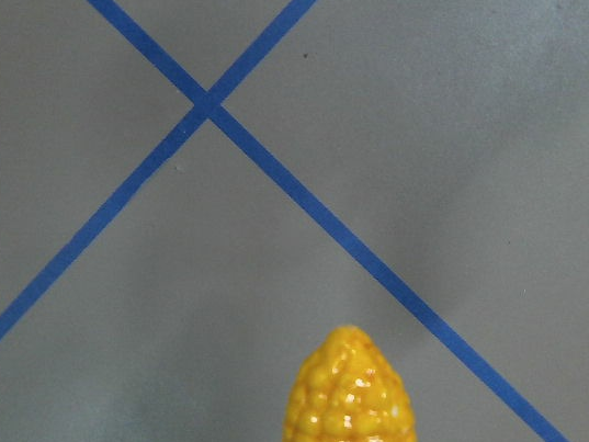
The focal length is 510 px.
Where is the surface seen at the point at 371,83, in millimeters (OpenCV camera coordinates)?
(42, -76, 277)

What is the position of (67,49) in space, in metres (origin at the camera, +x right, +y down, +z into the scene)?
(-0.126, -0.095, 0.280)

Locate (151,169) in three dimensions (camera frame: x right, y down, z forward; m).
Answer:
(-0.081, -0.029, 0.289)

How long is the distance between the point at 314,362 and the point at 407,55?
0.184 m

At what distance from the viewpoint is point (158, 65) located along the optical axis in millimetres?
280

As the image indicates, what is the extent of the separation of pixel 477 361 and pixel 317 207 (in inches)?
5.16

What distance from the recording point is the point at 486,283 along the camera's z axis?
0.956ft

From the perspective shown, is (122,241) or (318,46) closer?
(318,46)

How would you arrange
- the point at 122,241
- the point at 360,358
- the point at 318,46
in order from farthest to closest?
1. the point at 122,241
2. the point at 318,46
3. the point at 360,358

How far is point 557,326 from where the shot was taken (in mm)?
294

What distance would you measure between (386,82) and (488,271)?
0.122 meters

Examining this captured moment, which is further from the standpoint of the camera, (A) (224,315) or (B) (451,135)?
(A) (224,315)

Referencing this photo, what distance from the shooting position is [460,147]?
0.280 m

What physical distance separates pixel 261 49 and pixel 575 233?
0.670ft

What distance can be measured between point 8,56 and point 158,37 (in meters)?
0.086

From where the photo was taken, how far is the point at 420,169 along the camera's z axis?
0.283 metres

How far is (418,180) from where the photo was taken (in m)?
0.284

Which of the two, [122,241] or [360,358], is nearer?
[360,358]

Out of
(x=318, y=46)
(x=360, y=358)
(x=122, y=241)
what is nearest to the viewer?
(x=360, y=358)

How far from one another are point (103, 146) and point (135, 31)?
66 mm

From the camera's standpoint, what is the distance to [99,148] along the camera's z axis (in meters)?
0.288

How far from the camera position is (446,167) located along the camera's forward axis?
0.926ft

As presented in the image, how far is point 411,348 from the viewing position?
0.299m
